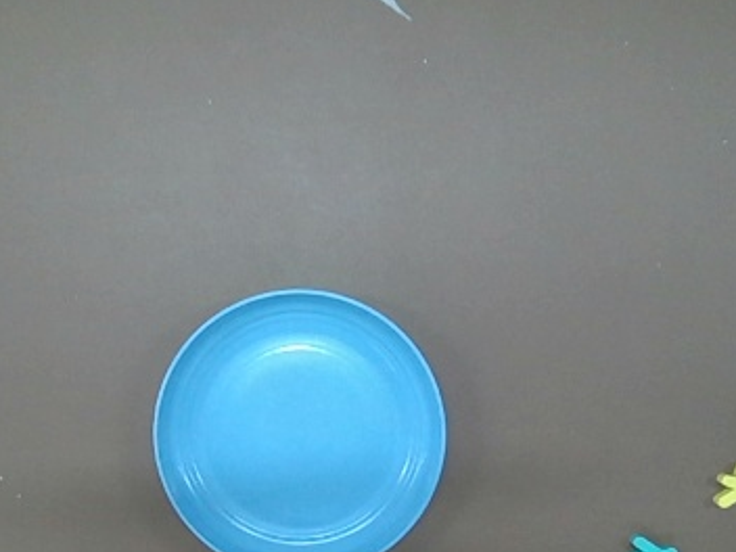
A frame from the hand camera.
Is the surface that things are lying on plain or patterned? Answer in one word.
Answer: Plain
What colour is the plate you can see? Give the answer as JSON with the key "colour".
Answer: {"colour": "blue"}
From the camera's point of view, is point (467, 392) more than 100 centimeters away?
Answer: No.
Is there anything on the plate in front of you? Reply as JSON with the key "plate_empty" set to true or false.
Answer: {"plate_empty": true}
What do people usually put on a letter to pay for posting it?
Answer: A postage stamp
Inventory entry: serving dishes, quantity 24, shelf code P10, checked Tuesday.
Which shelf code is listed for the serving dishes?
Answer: The serving dishes are listed under shelf code P10.
